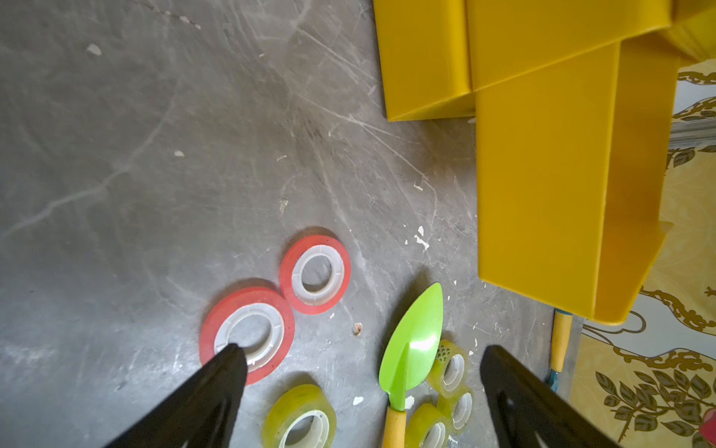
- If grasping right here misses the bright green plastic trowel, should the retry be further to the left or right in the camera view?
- Right
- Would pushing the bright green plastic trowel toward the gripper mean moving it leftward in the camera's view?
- Yes
